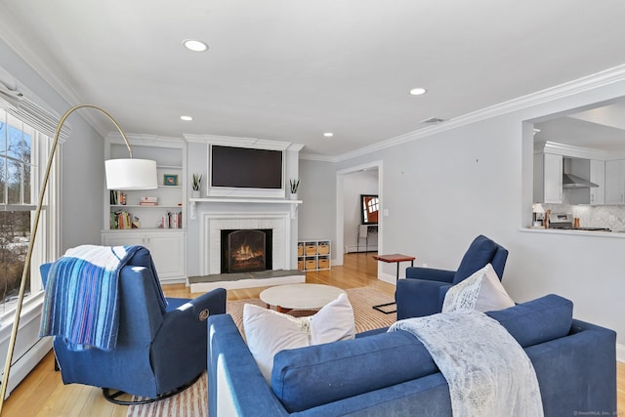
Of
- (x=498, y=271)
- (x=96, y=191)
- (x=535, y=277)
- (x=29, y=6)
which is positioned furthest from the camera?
(x=96, y=191)

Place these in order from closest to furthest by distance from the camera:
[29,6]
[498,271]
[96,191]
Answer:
[29,6] → [498,271] → [96,191]

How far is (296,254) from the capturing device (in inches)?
227

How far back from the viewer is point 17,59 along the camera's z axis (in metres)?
2.23

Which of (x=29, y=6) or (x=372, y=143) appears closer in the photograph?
(x=29, y=6)

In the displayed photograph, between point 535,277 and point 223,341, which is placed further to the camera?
point 535,277

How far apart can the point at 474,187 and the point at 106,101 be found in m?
4.22

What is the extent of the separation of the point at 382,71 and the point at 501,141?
5.84 feet

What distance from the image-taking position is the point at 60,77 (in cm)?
276

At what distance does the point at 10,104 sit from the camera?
200cm

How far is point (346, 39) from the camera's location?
2145mm

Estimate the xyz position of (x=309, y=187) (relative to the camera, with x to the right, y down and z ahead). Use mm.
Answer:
(-70, -422, 6617)

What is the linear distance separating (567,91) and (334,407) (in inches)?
136

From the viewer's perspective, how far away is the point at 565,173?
18.8 feet

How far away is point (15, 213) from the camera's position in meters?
2.35

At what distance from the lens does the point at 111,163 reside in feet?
7.34

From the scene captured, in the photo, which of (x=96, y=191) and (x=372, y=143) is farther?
(x=372, y=143)

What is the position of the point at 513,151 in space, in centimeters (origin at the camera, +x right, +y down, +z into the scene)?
(213, -60, 342)

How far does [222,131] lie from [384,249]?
10.6 ft

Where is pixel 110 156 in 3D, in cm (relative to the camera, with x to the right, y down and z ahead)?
(-309, -79, 492)

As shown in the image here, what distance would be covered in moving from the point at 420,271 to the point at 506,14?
7.57 ft

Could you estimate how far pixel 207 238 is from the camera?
203 inches

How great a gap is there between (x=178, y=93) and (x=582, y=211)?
6.83 m
